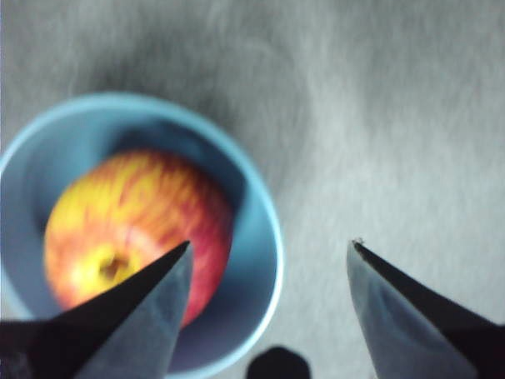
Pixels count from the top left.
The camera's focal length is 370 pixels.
Q: how far in front of the tool tip is the blue bowl at pixel <250, 179>, along the approach
(Unit: millimeters) Tell me briefly.
A: Roughly 36 mm.
Q: how far left-right is the blue bowl at pixel <250, 179> relative to the hand
(Unit: millimeters) Tell me briefly.
A: For the blue bowl at pixel <250, 179>: 10 mm to the left.
